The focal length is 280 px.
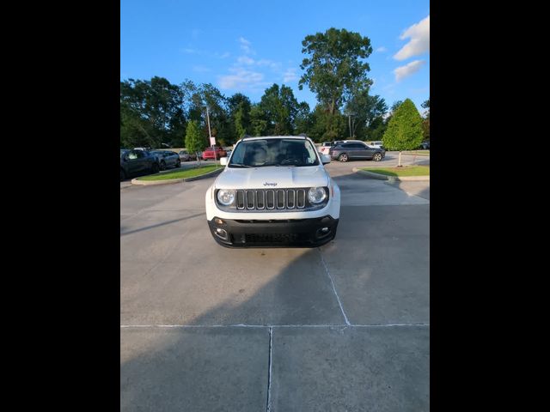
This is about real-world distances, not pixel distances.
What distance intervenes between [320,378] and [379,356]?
53cm

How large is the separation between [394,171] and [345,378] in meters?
13.4

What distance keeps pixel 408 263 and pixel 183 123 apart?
65760 millimetres

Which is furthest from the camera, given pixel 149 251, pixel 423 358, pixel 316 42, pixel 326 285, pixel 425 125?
pixel 316 42

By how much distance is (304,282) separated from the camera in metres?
3.35

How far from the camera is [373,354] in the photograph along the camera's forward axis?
7.27 feet

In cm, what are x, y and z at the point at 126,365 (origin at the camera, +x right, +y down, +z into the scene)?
(-117, 126, 220)

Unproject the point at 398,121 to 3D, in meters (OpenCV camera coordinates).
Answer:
(7.09, -4.87, 15.99)

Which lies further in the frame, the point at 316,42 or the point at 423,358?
the point at 316,42

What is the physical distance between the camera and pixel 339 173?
1541 centimetres

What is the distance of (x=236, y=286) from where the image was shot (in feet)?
10.9

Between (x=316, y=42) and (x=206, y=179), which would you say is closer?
(x=206, y=179)

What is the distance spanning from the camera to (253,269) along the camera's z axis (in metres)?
3.77

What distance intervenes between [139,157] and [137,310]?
16.3m

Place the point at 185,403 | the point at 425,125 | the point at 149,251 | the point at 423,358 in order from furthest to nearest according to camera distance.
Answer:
the point at 425,125 → the point at 149,251 → the point at 423,358 → the point at 185,403

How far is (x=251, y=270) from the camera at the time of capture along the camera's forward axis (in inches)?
147

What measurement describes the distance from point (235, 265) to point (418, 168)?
13897 mm

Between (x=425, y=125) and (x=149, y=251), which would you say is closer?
(x=149, y=251)

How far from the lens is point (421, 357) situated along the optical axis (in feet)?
7.16

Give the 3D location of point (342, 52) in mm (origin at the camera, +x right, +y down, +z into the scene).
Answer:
(13763, -31295, 56719)

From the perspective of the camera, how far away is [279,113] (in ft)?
205

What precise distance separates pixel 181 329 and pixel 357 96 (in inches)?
2398

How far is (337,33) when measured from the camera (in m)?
55.6
